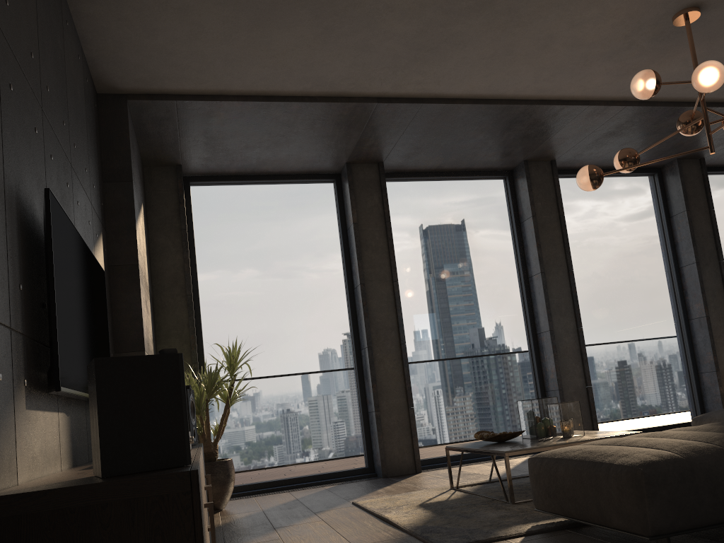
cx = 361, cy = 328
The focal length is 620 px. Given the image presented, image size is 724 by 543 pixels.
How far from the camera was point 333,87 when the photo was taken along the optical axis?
4.70 meters

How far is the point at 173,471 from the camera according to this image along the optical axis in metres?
1.65

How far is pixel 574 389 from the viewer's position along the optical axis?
20.7ft

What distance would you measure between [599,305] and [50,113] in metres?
5.72

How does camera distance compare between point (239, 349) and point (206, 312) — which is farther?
point (206, 312)

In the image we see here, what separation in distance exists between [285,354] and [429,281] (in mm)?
1663

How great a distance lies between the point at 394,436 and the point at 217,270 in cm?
227

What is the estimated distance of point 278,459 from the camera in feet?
18.9

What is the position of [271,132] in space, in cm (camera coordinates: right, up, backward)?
(-76, 164, -522)

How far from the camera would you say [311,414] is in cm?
589

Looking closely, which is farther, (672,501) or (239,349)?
(239,349)

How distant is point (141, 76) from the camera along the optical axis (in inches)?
167

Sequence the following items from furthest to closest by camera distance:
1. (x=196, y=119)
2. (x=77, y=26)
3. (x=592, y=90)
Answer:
(x=592, y=90)
(x=196, y=119)
(x=77, y=26)

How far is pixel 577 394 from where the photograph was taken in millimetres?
6298

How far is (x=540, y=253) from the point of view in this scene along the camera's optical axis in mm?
6402

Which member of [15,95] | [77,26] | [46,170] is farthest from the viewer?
[77,26]

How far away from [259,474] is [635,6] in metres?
4.69

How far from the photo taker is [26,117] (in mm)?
2323

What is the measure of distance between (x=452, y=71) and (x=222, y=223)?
256cm

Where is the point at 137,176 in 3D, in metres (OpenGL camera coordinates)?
(-1.74, 1.18, -4.83)

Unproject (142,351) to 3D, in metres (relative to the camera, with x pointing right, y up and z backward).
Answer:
(-1.48, -0.16, -4.22)

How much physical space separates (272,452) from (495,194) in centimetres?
357

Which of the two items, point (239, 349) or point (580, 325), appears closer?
point (239, 349)
